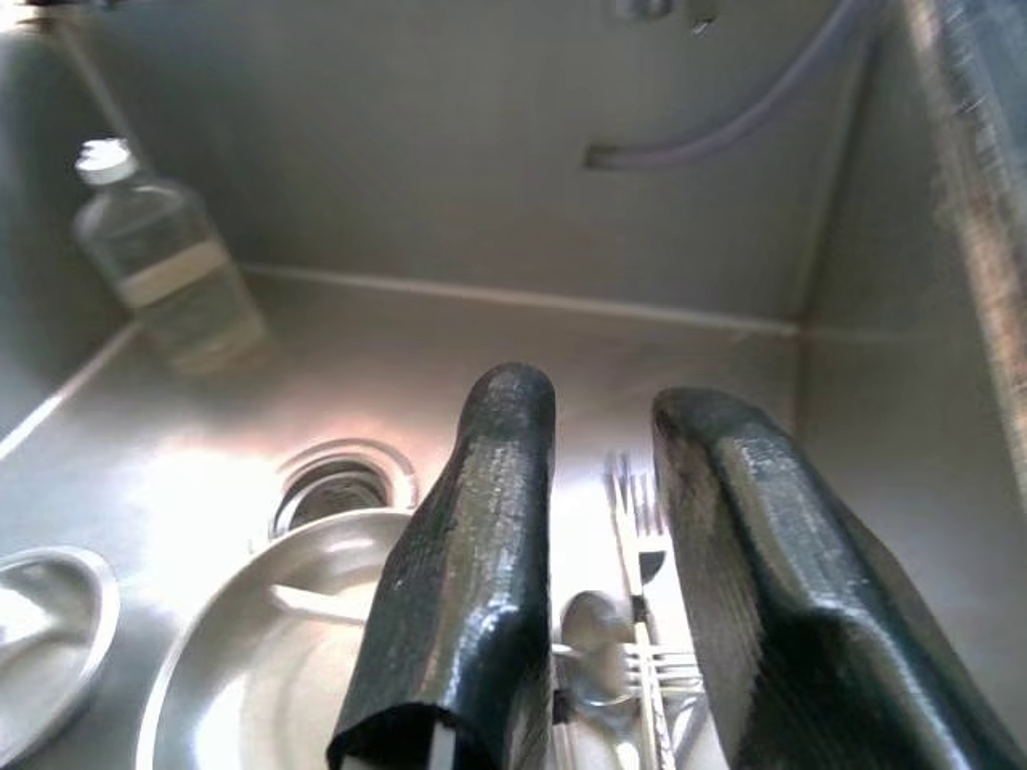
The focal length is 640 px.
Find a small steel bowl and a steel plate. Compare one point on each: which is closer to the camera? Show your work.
Small steel bowl: pixel (40, 616), depth ≈ 35.3 cm
Steel plate: pixel (275, 676), depth ≈ 32.0 cm
Comparison: 32.0 < 35.3
Closer: steel plate
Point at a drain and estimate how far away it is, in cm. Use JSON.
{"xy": [339, 483], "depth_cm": 41.7}
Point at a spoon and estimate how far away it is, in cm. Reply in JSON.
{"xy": [592, 634], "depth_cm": 31.7}
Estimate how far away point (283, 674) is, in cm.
32.1
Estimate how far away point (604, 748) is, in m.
0.291
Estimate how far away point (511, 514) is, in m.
0.063
